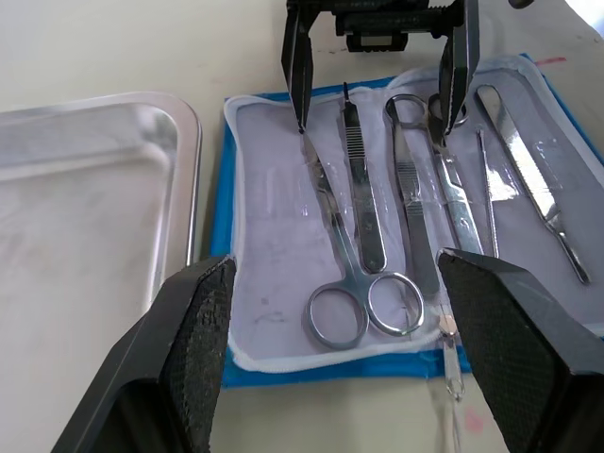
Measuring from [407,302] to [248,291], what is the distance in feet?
0.21

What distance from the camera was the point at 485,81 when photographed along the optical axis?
210 mm

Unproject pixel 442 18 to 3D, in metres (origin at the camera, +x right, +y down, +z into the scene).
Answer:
(0.071, -0.106, 0.189)

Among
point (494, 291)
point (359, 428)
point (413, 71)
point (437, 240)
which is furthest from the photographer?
point (413, 71)

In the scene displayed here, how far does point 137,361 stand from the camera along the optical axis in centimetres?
5.8

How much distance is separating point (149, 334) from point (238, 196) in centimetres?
12.7

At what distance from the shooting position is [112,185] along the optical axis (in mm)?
205

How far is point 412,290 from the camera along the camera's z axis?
14.9cm

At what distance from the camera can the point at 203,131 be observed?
8.55 inches

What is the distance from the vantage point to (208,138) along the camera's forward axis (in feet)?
0.70

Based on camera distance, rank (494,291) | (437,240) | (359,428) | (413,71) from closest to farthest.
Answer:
(494,291) < (359,428) < (437,240) < (413,71)

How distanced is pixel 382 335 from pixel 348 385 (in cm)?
2.2

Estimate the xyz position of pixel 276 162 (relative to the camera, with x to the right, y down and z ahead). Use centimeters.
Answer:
(-1.5, -3.3, 19.7)

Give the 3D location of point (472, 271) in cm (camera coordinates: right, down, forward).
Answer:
(3.8, 1.0, 8.3)

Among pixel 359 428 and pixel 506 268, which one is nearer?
pixel 506 268

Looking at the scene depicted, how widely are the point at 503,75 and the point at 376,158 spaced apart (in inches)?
3.82

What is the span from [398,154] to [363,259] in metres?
0.06

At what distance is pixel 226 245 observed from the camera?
16.8 cm

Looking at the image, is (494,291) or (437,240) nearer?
(494,291)

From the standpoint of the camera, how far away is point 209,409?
0.07 m

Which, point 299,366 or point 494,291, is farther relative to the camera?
point 299,366

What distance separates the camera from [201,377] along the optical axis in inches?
2.70

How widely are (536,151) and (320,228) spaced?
11.2cm
